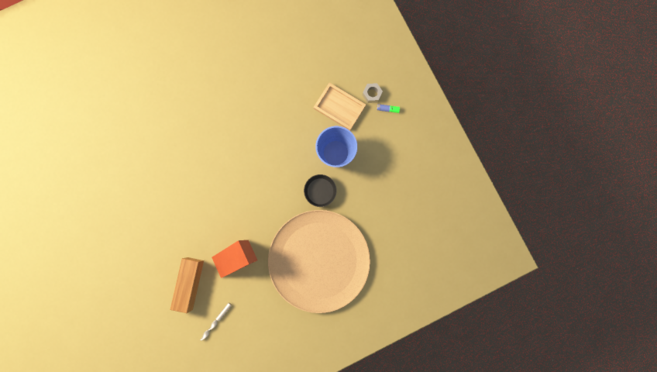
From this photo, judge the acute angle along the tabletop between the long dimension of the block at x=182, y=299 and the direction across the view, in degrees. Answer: 79 degrees.
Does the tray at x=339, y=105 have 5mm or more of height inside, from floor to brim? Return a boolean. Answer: True
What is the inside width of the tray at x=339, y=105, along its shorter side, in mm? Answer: 55mm.
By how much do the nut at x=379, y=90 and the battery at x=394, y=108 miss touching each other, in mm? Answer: 6mm.
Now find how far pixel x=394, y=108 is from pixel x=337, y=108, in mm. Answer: 129mm.
